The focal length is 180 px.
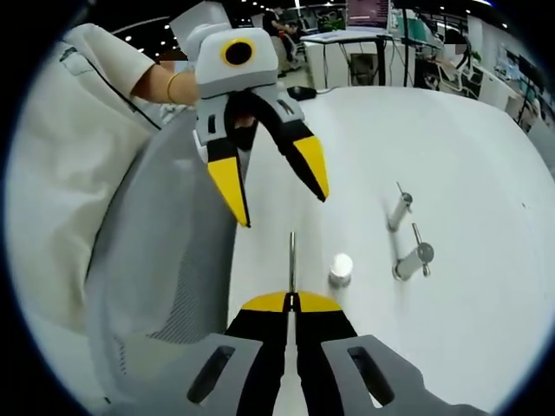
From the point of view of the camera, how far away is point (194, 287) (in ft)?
0.728

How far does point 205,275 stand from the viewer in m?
0.240

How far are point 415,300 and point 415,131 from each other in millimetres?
322

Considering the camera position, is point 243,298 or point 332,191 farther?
point 332,191

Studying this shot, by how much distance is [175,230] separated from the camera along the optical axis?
0.227 metres

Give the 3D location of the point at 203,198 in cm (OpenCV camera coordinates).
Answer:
(-13.4, -2.2, 27.4)

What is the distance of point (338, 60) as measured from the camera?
1.347 meters

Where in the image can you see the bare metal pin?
(292, 264)

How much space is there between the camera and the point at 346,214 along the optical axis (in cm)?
23.0

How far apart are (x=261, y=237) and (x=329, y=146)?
196 millimetres

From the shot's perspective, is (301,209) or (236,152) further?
(301,209)

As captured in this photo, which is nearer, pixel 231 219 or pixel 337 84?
pixel 231 219

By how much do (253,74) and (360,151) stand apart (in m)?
0.220

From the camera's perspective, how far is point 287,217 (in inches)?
9.78

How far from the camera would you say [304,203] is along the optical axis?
254 millimetres

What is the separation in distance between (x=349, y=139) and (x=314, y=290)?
266mm

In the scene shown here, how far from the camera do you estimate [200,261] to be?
24.3 cm

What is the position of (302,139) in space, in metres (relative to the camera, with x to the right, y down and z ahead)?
(0.011, -0.052, 0.126)
